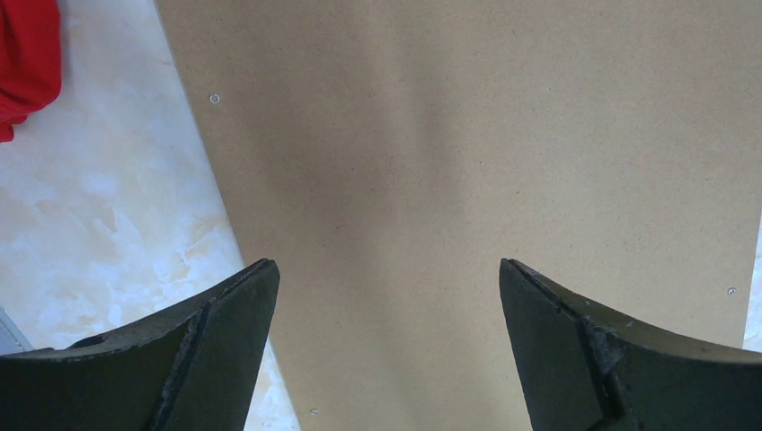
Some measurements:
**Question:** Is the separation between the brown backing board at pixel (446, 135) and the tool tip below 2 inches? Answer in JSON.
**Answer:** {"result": false}

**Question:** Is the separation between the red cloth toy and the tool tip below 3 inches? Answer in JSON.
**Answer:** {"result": false}

